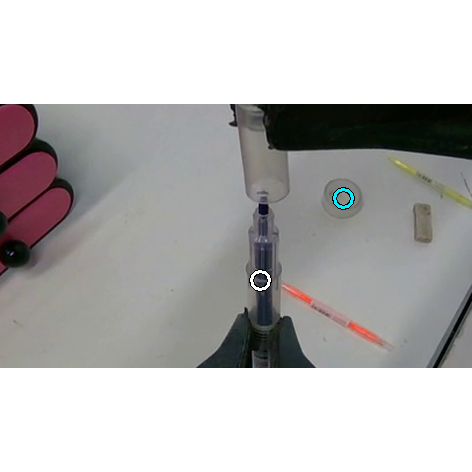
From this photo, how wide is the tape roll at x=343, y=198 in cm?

5.3

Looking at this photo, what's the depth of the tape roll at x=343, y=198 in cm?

60.2

